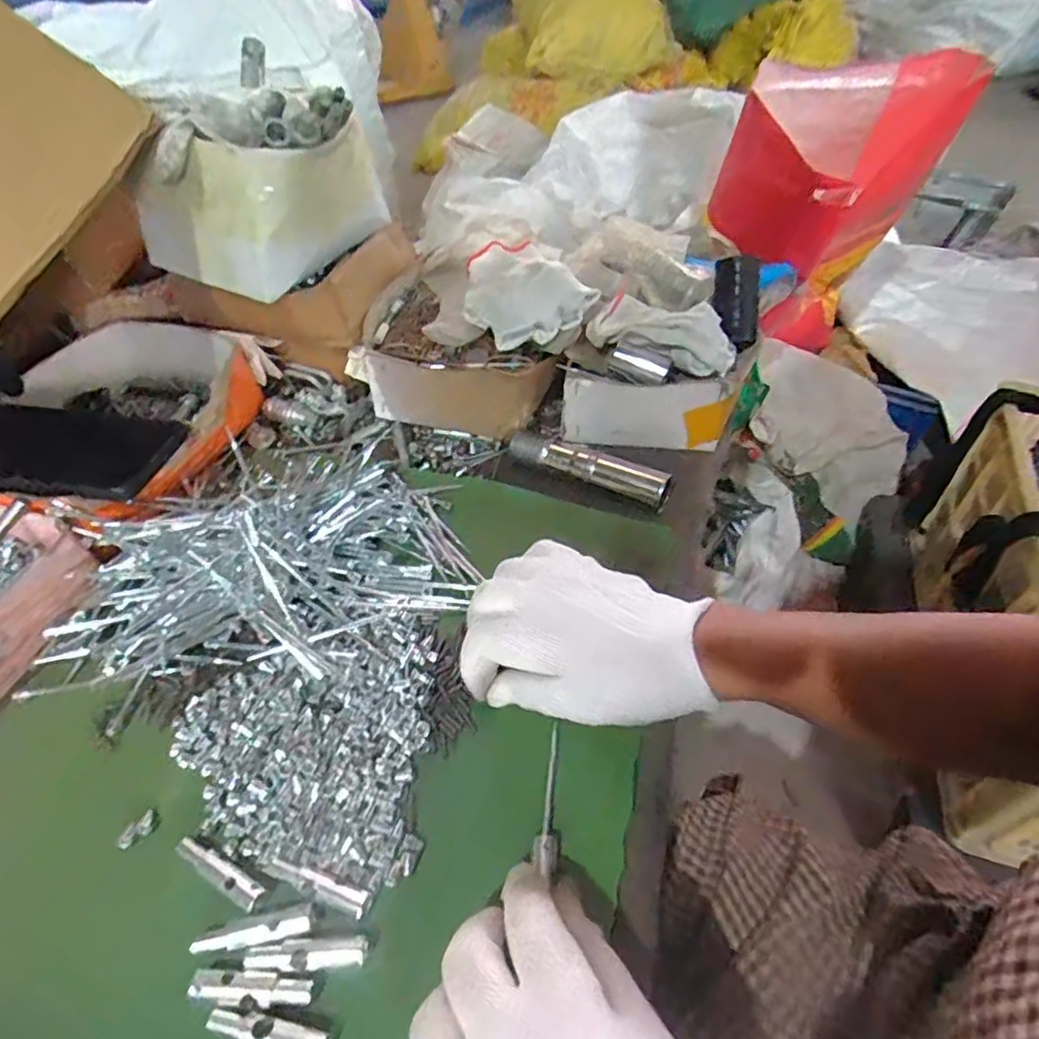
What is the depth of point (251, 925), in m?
0.273
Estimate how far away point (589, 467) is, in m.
0.453
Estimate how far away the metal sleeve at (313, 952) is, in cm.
27.0
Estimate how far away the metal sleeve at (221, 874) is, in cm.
29.3
